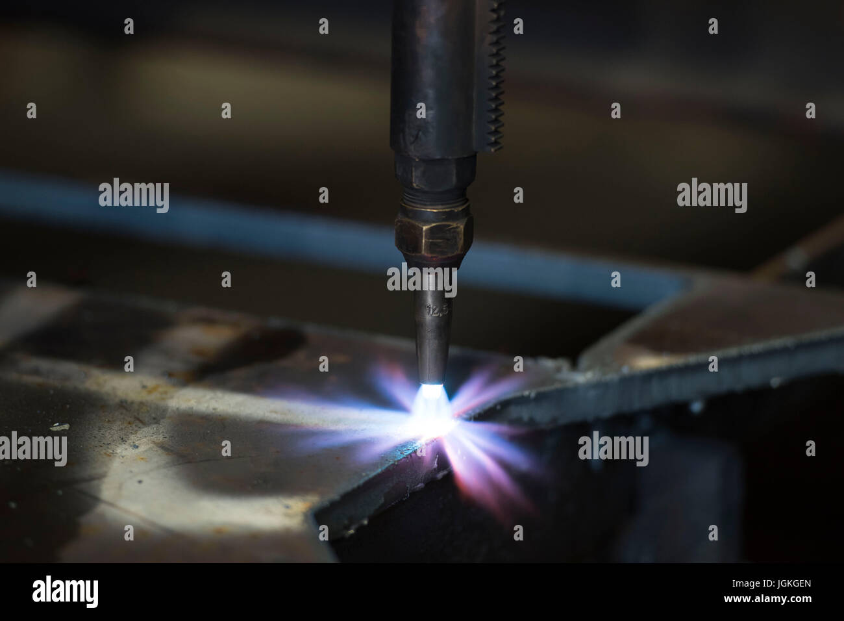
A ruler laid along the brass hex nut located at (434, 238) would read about 3.0 cm.
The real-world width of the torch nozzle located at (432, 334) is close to 1.4 cm.
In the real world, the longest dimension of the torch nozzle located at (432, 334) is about 4.1 cm.
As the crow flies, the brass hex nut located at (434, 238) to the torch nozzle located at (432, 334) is 4.6 cm.
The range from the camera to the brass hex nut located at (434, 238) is 61.2 cm.
